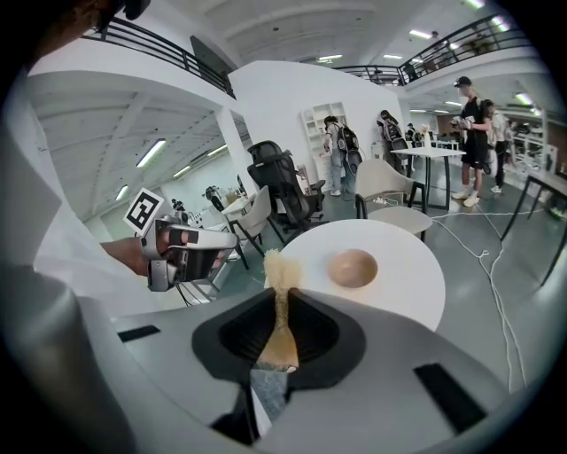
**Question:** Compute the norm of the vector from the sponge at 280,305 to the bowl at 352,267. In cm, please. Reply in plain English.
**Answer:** roughly 28.2 cm

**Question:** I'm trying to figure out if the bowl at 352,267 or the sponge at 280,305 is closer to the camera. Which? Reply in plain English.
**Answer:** That would be the sponge.

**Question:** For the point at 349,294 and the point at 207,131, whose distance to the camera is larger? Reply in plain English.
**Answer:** The point at 207,131 is farther.

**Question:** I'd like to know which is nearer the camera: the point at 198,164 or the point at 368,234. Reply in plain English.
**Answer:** The point at 368,234, it seems.

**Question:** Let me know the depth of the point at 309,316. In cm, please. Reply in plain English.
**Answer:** About 8.0 cm from the camera.

